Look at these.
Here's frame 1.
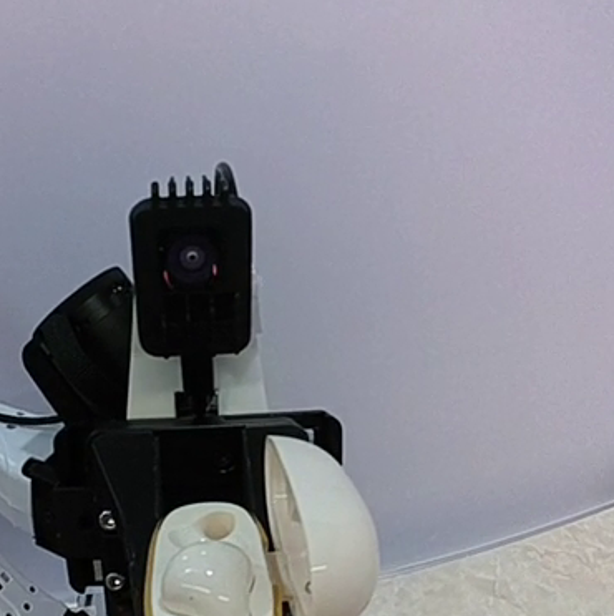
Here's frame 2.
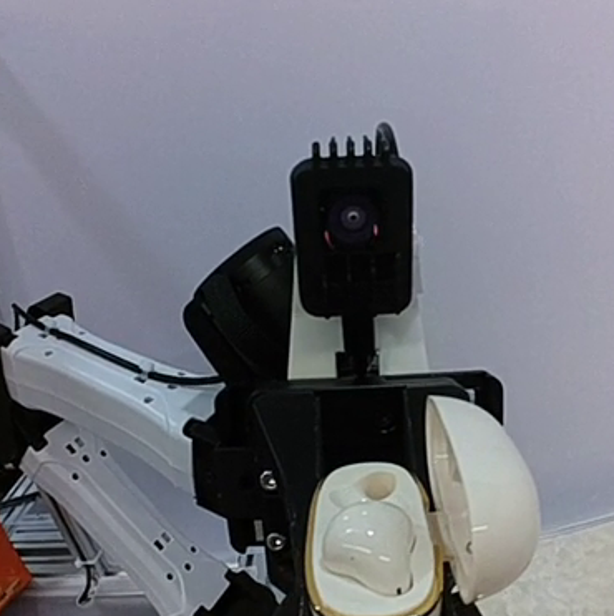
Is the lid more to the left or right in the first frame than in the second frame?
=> Left.
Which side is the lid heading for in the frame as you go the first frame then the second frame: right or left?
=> Right.
